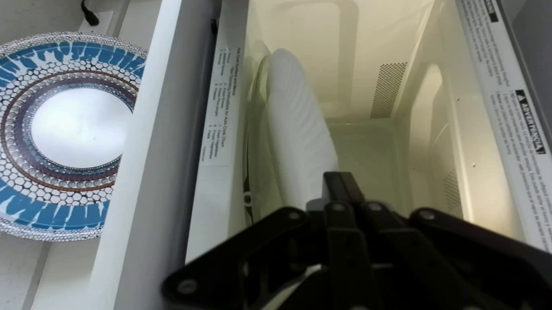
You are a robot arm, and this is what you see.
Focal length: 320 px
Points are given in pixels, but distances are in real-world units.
The segment joining the spot at (x=525, y=18) and the spot at (x=55, y=87) has a length of 30 inches.
The camera's distance to the spot at (x=145, y=271) comes out to 8 inches.
Between the spot at (x=525, y=18) and the spot at (x=55, y=87), the object deeper in the scene is the spot at (x=55, y=87).
The spot at (x=494, y=73) is at a depth of 10 inches.
In this image, the depth of the spot at (x=447, y=98) is roughly 12 inches.
In camera coordinates, the spot at (x=186, y=46) has a depth of 11 inches.
The Euclidean distance from the spot at (x=145, y=271) to the spot at (x=186, y=46) measures 7 inches.
